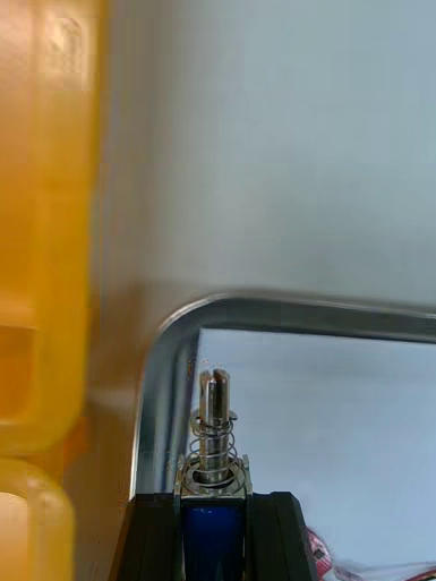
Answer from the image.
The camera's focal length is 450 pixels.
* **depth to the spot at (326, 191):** 20.1 centimetres.
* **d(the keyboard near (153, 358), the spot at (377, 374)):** Keyboard not found.
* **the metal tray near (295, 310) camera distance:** 18.6 centimetres.
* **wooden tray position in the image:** Not in frame.
